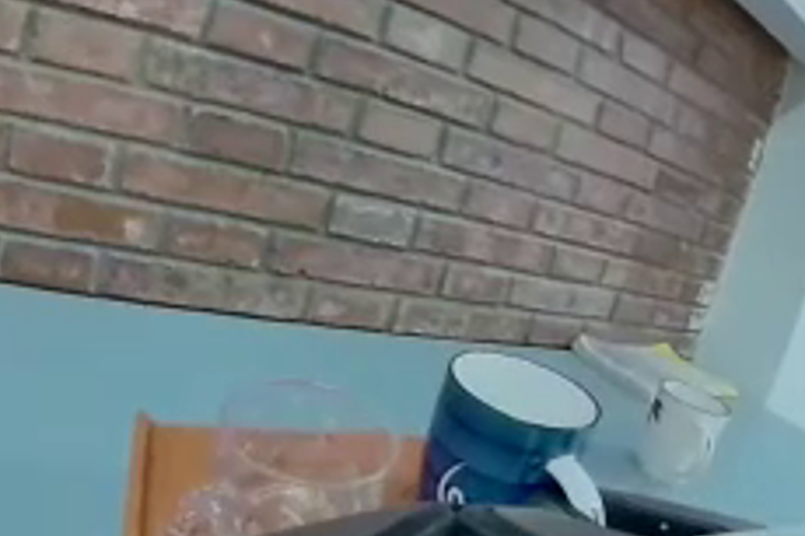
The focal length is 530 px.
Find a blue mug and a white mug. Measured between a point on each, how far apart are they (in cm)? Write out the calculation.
Blue mug: pixel (512, 425), depth ≈ 21.1 cm
White mug: pixel (684, 429), depth ≈ 48.0 cm
Gap in the image plane ≈ 23.4 cm
Depth gap = 48.0 − 21.1 = 26.9 cm
Straight-line distance = √(gap in the image plane² + depth gap²) = √(23.4² + 26.9²) = 35.7 cm
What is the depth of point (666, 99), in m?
0.82
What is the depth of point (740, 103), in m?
0.91
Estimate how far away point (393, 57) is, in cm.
60.4
